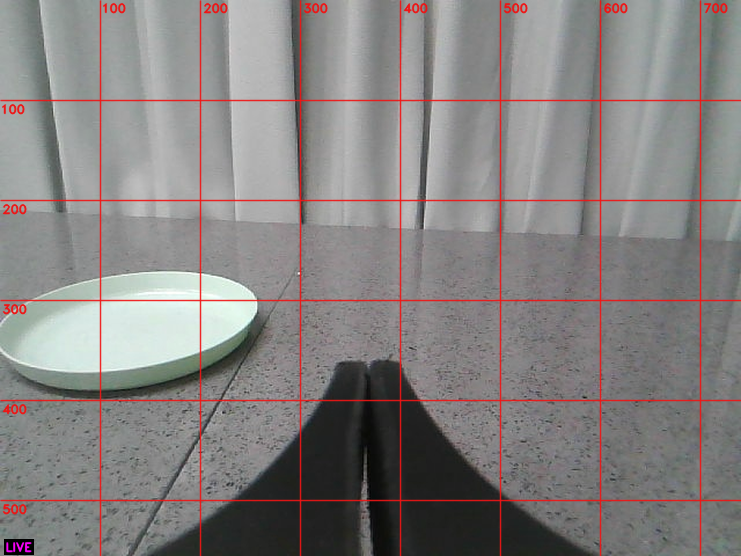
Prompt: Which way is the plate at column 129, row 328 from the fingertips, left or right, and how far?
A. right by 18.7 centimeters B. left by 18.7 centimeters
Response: B

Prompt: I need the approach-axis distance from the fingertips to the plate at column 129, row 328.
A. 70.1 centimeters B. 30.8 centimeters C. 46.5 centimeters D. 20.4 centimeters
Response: B

